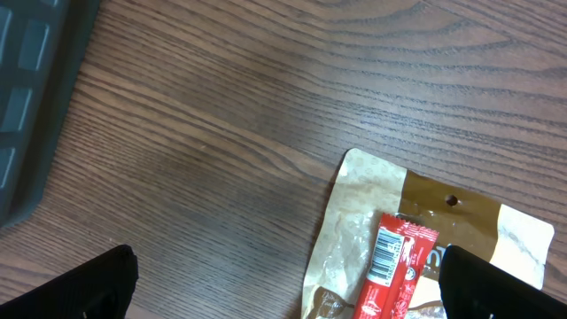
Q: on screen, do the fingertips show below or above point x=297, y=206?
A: below
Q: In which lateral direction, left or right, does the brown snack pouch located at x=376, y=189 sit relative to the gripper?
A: right
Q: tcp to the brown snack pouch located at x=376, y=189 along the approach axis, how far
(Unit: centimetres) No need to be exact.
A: 9 centimetres
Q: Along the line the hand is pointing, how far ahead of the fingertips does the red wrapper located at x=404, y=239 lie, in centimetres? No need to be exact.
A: 6 centimetres
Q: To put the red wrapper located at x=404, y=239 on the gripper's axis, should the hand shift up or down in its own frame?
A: down
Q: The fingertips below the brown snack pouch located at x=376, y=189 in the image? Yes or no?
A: yes
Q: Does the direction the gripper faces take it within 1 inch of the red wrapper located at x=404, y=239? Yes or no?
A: no
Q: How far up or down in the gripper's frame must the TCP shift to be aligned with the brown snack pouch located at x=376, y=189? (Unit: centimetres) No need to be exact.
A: down by 3 centimetres
